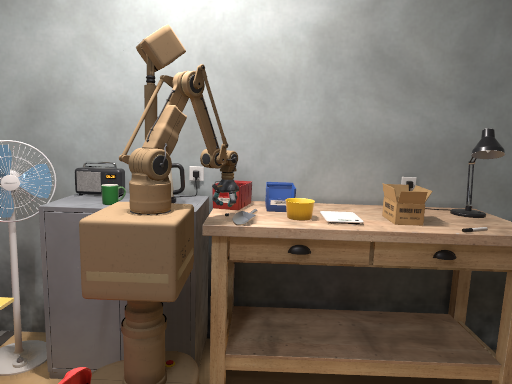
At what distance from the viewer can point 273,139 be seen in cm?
220.5

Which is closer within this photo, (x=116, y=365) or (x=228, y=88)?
(x=116, y=365)

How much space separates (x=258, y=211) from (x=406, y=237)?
713mm

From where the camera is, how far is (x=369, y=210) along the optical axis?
2084 millimetres

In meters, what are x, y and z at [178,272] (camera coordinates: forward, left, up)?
(1.344, 0.271, -0.281)

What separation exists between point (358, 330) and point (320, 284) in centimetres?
36.2

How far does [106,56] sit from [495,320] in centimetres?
277.6

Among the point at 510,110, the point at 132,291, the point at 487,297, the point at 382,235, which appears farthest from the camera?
the point at 487,297

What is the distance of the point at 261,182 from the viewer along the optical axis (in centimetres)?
224.4

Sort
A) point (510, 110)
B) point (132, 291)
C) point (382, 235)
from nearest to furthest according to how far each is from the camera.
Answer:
1. point (132, 291)
2. point (382, 235)
3. point (510, 110)

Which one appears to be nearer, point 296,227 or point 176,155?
point 296,227

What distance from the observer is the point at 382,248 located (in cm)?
170.9

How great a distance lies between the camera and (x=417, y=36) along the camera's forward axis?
210.8 centimetres

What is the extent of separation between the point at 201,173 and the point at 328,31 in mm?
1060

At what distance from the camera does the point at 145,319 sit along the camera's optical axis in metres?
1.455

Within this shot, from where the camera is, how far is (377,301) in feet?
7.688

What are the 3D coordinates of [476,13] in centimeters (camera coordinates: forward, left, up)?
(208.5, -119.5, 96.8)

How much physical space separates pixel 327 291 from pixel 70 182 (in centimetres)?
166.5

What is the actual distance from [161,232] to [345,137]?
51.53 inches

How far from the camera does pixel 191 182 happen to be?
225.0 cm

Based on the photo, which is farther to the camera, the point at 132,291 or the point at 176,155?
the point at 176,155

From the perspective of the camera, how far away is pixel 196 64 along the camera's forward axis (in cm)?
214.9

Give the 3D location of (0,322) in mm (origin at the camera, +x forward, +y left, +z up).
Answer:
(2404, 1597, -816)
